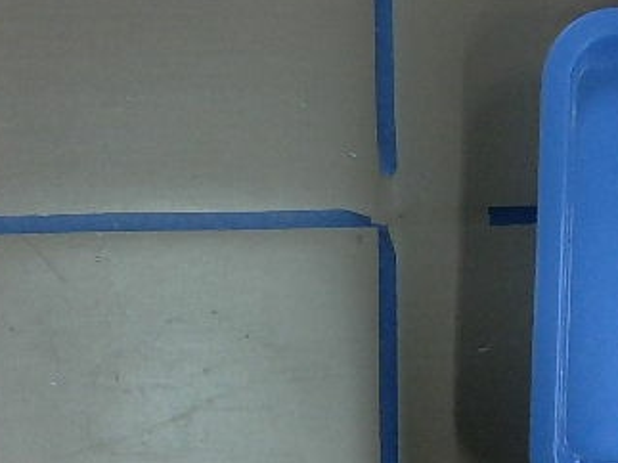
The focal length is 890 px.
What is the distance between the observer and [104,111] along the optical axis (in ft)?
1.606

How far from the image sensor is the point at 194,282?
0.494 metres

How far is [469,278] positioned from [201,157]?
0.530 feet

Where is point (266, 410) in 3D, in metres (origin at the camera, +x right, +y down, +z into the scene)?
(-0.023, 0.099, 0.497)

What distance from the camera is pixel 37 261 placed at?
49.7cm

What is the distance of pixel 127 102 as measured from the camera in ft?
1.603

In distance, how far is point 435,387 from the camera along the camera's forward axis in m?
0.492

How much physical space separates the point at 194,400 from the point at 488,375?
164 millimetres

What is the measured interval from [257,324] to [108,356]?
85 mm

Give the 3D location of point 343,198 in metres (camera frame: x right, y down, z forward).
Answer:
(0.019, -0.018, 0.487)

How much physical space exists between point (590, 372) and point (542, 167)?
12.2 cm

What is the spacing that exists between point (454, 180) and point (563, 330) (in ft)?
0.332

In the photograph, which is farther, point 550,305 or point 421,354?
point 421,354

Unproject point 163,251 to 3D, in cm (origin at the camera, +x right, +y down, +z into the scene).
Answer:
(-8.0, 1.1, 49.4)

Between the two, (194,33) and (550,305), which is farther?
(194,33)

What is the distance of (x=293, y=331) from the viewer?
1.618 ft

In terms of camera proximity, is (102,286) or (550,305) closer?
(550,305)

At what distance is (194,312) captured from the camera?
495mm

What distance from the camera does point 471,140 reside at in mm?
481

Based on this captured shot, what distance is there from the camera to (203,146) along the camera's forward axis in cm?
48.8

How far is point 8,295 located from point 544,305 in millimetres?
291
